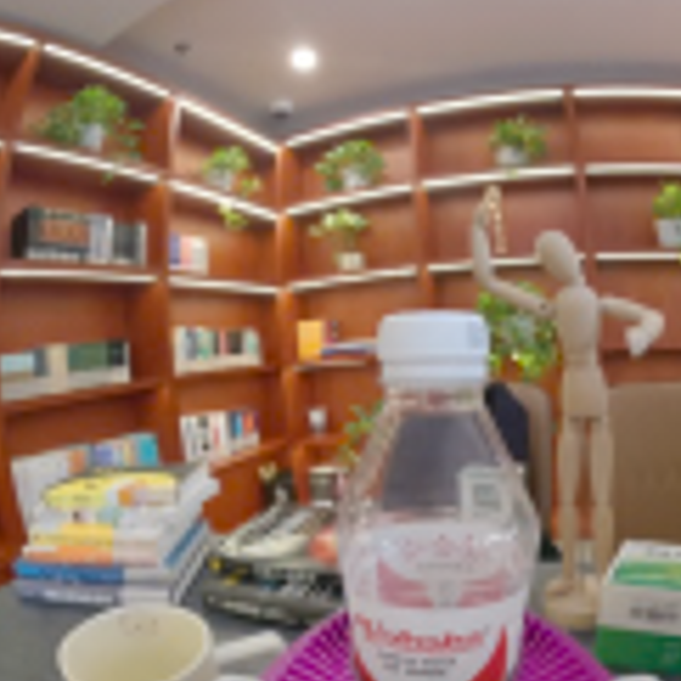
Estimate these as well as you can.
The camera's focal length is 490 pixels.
depth to point x=391, y=588 ... 0.10 m.
which farther point x=306, y=36 vs point x=334, y=334 ... Point x=334, y=334.
point x=537, y=475 distance from viewpoint ... 0.93 m.
camera range to point x=475, y=109 ... 2.23 m.
direct distance point x=655, y=239–point x=306, y=36 ... 1.87 m.
